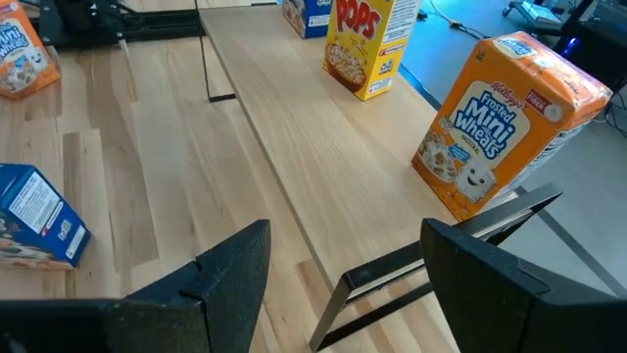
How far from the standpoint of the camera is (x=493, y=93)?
20.2 centimetres

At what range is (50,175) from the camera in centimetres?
39.2

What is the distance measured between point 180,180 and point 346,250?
0.922 feet

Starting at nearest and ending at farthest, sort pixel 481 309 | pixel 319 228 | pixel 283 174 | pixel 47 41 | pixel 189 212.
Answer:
pixel 481 309 < pixel 319 228 < pixel 283 174 < pixel 189 212 < pixel 47 41

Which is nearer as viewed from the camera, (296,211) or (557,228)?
(296,211)

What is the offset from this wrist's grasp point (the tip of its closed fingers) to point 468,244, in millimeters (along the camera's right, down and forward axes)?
(28, -1, -27)

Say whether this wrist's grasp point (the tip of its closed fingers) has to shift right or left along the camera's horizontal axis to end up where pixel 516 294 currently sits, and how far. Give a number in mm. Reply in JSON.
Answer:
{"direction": "right", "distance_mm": 28}

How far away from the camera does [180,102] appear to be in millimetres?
510

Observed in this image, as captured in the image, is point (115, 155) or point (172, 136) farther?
point (172, 136)

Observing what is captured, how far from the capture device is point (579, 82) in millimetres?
176

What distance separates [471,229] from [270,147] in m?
0.170

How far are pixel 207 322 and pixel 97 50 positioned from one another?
2.212 ft

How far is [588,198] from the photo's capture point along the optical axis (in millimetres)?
1763

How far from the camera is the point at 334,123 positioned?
31.0cm

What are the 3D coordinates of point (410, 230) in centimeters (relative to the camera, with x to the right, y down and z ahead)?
(7.1, 4.2, 24.4)

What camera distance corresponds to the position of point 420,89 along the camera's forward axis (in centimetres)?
218.1

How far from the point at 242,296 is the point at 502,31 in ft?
11.999

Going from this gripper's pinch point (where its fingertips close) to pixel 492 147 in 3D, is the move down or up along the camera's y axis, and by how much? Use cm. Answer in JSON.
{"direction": "up", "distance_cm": 3.8}

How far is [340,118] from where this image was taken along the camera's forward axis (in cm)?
31.5

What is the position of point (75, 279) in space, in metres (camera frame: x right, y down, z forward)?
(-0.250, 0.106, 0.321)

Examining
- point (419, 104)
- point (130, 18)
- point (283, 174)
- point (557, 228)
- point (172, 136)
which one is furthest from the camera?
point (557, 228)

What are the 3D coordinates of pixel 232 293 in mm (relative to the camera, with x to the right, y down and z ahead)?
(-20, 27, 73)

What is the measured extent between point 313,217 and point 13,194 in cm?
23.3

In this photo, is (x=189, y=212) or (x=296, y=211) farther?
(x=189, y=212)

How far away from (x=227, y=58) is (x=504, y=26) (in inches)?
139.75

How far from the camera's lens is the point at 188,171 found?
427 millimetres

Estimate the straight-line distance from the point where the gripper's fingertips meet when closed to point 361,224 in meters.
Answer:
0.136
